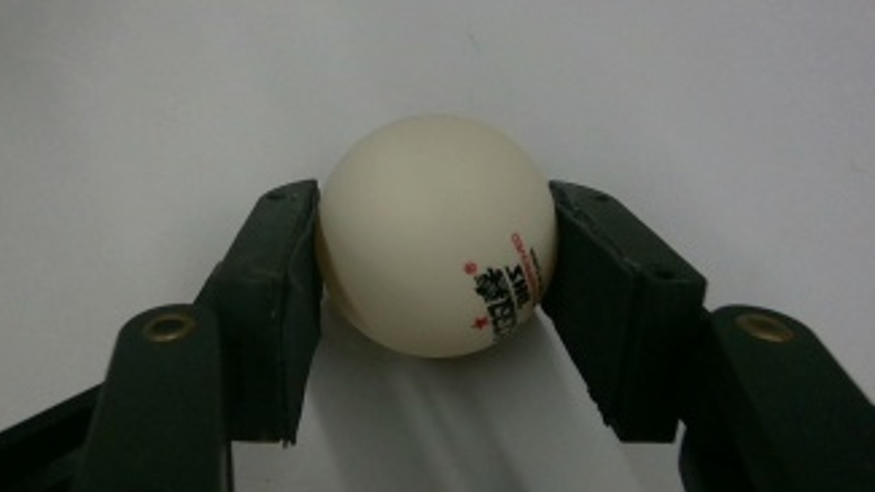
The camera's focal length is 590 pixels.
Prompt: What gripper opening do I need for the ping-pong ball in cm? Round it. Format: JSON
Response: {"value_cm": 3}

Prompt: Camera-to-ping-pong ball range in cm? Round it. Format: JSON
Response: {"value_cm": 8}

